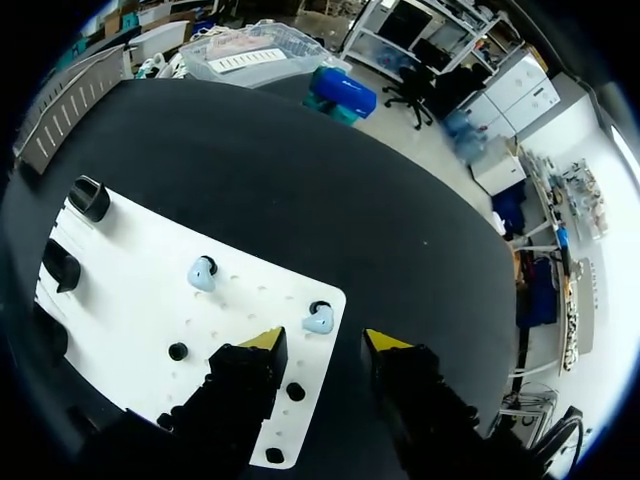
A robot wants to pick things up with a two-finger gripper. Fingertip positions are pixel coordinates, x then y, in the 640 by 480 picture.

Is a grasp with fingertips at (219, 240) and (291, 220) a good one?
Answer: No

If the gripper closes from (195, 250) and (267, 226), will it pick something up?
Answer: No

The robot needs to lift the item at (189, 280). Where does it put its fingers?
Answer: [[182, 289], [233, 273]]

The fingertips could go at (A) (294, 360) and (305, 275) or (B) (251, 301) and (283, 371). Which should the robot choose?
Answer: A

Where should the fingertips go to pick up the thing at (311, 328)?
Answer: [[306, 347], [310, 290]]

